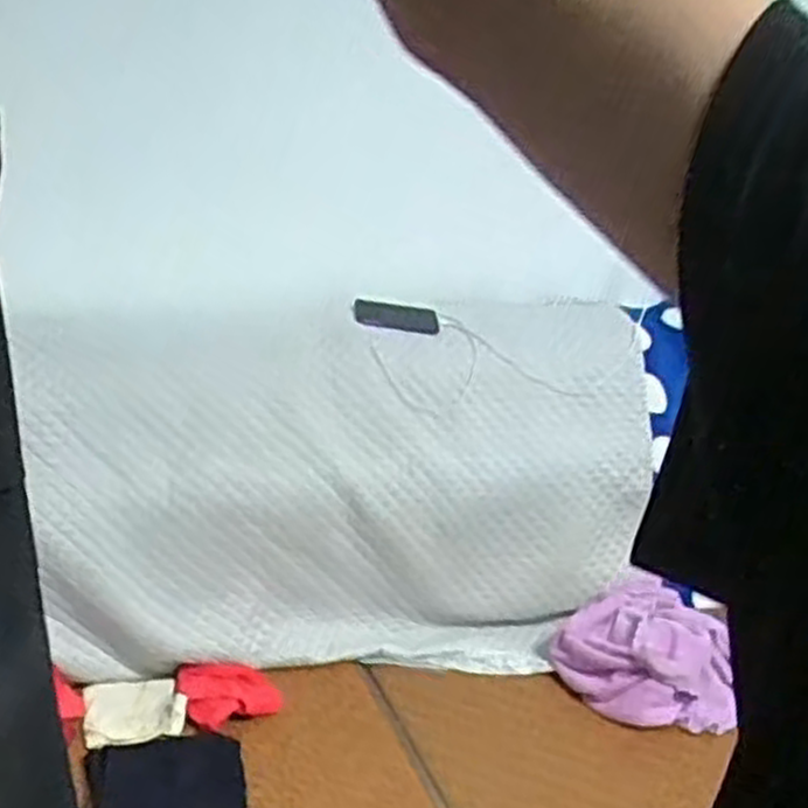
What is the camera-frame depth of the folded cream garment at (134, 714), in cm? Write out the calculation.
Opposite edges: (83, 718), (186, 707)
Actual size parallel to the image plane ≈ 16.9 cm
Size in the image = √((186 − 83)² + (718 − 707)²) = 104 px
Focal length ≈ 930 px
Distance = focal length × actual size / size in the image = 930 × 16.9 / 104 = 151.1 cm
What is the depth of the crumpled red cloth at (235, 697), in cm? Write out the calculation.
Opposite edges: (176, 691), (280, 691)
Actual size parallel to the image plane ≈ 17.2 cm
Size in the image = 280 − 176 = 104 px
Distance = focal length × actual size / size in the image = 930 × 17.2 / 104 = 153.8 cm
